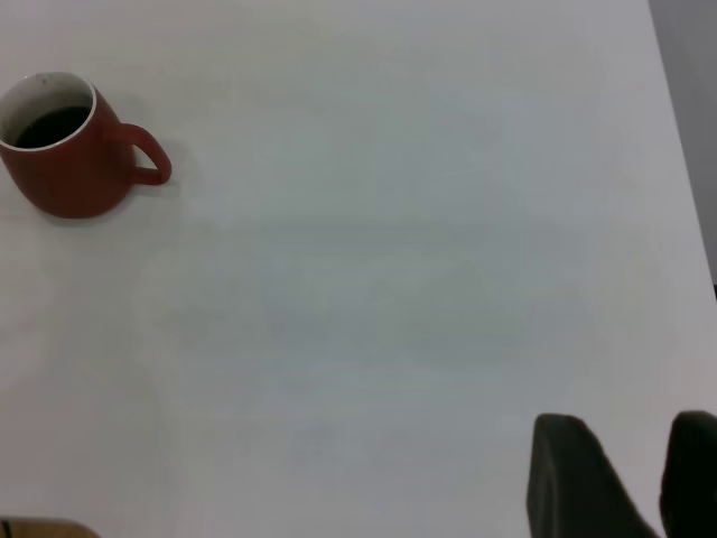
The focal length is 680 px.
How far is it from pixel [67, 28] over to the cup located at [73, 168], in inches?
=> About 9.5 inches.
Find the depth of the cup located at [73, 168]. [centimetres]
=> About 52.2 centimetres.
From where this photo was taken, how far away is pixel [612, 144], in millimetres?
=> About 604 millimetres.
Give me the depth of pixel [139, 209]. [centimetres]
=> About 57.8 centimetres.
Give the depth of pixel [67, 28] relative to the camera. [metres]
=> About 0.685 metres.
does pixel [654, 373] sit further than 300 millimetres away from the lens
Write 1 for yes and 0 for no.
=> 1
